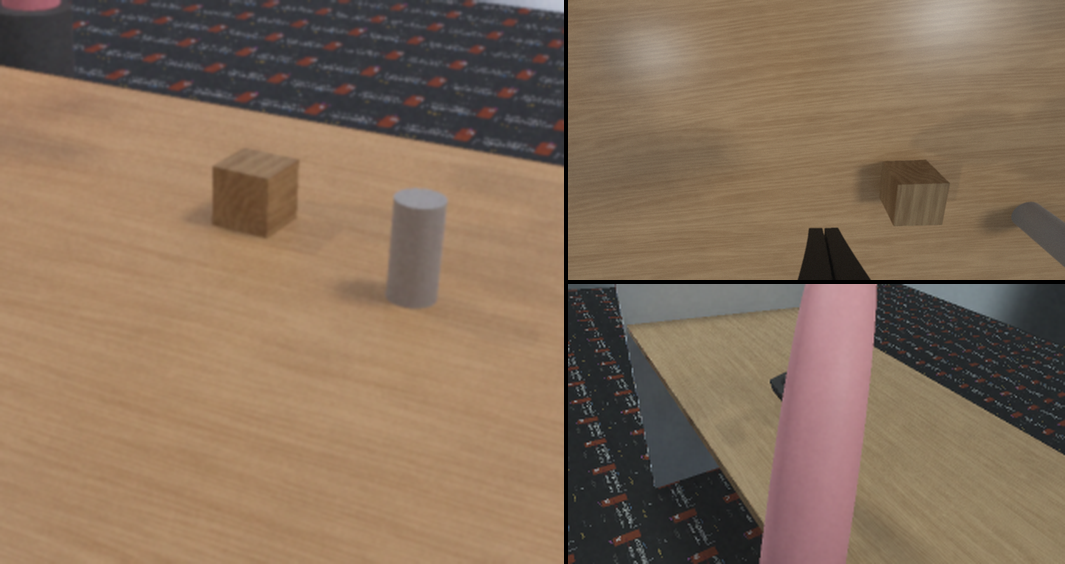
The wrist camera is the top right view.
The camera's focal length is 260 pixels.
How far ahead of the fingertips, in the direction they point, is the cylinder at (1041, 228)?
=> 10.6 centimeters
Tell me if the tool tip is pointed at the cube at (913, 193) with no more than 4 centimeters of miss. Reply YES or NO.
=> NO
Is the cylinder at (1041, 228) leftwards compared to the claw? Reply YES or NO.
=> NO
